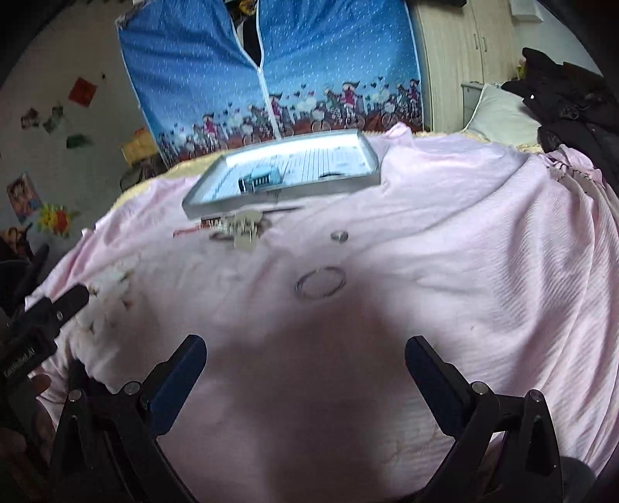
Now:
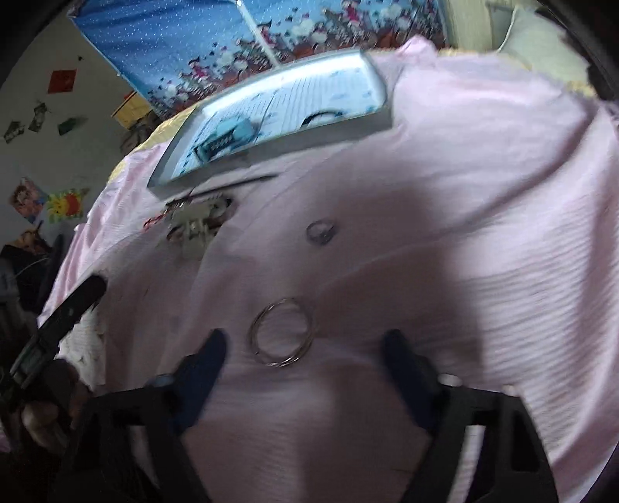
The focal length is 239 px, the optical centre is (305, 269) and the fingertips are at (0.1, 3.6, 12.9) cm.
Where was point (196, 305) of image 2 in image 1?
[254, 271]
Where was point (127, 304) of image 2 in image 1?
[172, 277]
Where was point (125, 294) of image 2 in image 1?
[168, 271]
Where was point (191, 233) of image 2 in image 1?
[243, 230]
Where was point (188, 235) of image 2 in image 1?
[241, 231]
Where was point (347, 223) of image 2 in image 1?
[357, 232]
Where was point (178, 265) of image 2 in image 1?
[228, 252]
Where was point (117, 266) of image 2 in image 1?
[152, 255]
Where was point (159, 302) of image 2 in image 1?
[214, 273]
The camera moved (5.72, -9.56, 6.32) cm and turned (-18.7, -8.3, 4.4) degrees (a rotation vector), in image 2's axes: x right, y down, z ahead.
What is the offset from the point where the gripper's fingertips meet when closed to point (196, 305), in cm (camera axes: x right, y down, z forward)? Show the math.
In image 1: (254, 271)
Lens distortion: small
Without the rotation = (254, 271) rotated by (18.7, 8.3, -4.4) degrees = (285, 194)
Shift in y = 194 - 305 = -111 px
Pixels from centre = 194 - 269 = -75 px
Depth = (focal length × move down - pixels from centre × move ahead) / shift = (239 × (-9.56) - (-75) × 6.32) / (-111) = (-2284.84 - (-474)) / (-111) = -1810.84 / (-111) = 16.3 cm
Right of the camera ≈ -8.1 cm
Down from the camera ≈ 2.6 cm
From the fingertips = (right, down, depth) - fingertips = (-8.1, 2.6, 16.3) - (0.1, 3.6, 12.9) = (-8.2, -1.0, 3.4) cm
Between the fingers? no
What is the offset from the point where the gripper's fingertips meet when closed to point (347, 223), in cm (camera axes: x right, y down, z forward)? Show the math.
In image 1: (357, 232)
Lens distortion: small
Without the rotation = (357, 232) rotated by (18.7, 8.3, -4.4) degrees = (397, 134)
Shift in y = 134 - 223 = -89 px
Pixels from centre = 134 - 269 = -135 px
Depth = (focal length × move down - pixels from centre × move ahead) / shift = (239 × (-9.56) - (-135) × 6.32) / (-89) = (-2284.84 - (-853.2)) / (-89) = -1431.64 / (-89) = 16.1 cm
Right of the camera = (x - centre x) × depth / focal length = (347 - 305) × 16.1 / 239 = 2.8 cm
Down from the camera = (y - centre y) × depth / focal length = (223 - 269) × 16.1 / 239 = -3.1 cm
From the fingertips = (right, down, depth) - fingertips = (2.8, -3.1, 16.1) - (0.1, 3.6, 12.9) = (2.7, -6.7, 3.2) cm
Between the fingers? no
